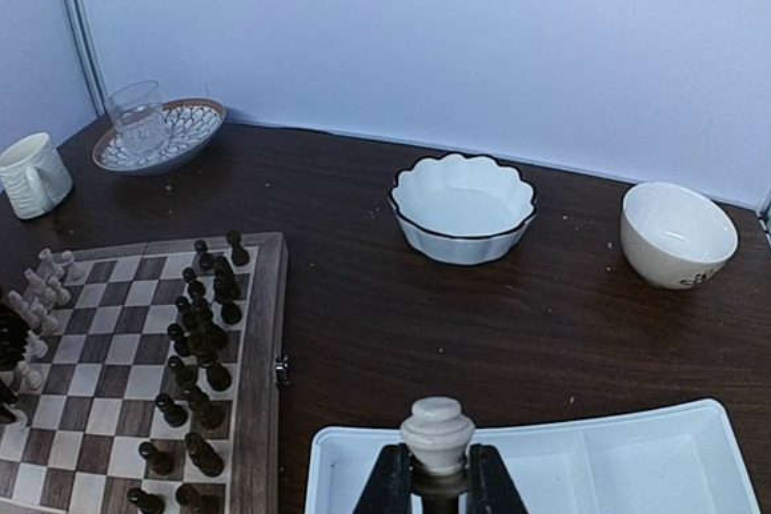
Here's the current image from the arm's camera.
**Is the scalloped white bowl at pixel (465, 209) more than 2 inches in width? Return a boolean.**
true

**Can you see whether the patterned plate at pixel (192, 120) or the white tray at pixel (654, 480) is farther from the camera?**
patterned plate

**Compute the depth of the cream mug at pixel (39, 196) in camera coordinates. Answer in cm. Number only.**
42

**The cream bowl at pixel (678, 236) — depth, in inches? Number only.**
16

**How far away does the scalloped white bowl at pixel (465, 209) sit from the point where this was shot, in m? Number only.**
0.46

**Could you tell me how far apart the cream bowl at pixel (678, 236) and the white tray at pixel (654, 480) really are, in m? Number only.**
0.25

